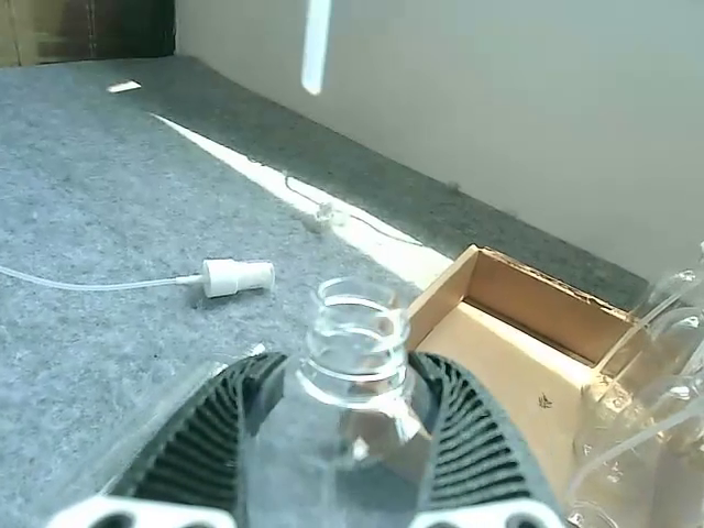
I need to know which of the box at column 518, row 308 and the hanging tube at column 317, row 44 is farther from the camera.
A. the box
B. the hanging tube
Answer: B
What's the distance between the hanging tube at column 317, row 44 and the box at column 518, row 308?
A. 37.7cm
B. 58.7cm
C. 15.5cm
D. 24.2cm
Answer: A
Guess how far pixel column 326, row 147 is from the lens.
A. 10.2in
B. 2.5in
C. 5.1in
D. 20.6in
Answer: D
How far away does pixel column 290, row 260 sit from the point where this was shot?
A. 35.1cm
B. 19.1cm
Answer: A
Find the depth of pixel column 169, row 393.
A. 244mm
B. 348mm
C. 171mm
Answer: A
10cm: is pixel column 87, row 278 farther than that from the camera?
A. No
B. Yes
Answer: B
